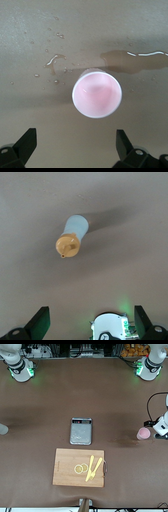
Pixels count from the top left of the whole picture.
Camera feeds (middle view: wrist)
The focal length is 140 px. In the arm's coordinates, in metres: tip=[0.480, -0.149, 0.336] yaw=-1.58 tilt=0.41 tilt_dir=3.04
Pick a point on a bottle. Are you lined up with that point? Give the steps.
Bottle: at (72, 238)
Where the gripper would land: (101, 220)
Error right in the picture ~ -0.060 m
Error up in the picture ~ 0.006 m, after correcting for the viewing angle (in raw pixels, the point is below the landing spot)
Picture right, in the arm's axes = (cos(yaw), sin(yaw)) = (cos(-1.58), sin(-1.58)) = (-0.009, -1.000)
Picture up, in the arm's axes = (-sin(yaw), cos(yaw)) = (1.000, -0.009)
Move = error right * picture right + error up * picture up = -0.060 * (-0.009, -1.000) + 0.006 * (1.000, -0.009) = (0.007, 0.060) m
Goal = tip + move = (0.480, -0.149) + (0.007, 0.060) = (0.487, -0.089) m
Distance to move = sqrt(0.007**2 + 0.060**2) = 0.060 m
Lined up (within 0.02 m)? 0.060 >= 0.02, so no
